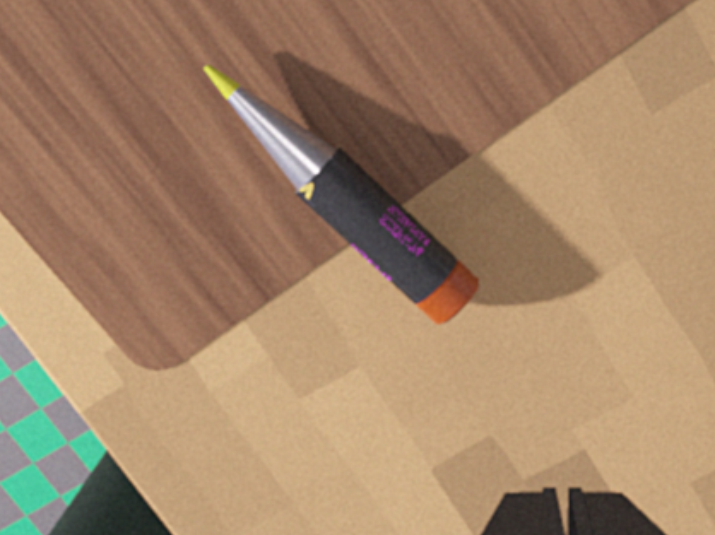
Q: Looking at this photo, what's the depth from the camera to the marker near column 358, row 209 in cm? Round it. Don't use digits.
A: thirty-one centimetres
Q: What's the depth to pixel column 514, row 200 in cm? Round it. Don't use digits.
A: thirty-two centimetres
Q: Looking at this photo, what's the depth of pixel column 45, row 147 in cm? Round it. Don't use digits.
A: thirty-three centimetres
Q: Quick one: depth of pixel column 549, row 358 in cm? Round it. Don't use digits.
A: thirty-four centimetres
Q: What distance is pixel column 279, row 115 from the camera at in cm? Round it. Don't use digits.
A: thirty-one centimetres
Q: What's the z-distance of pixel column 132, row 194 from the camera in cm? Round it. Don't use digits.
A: thirty-three centimetres
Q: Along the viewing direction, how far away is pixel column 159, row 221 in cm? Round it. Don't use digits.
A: thirty-four centimetres
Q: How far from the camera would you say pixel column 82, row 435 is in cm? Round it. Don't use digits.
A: one hundred forty-four centimetres
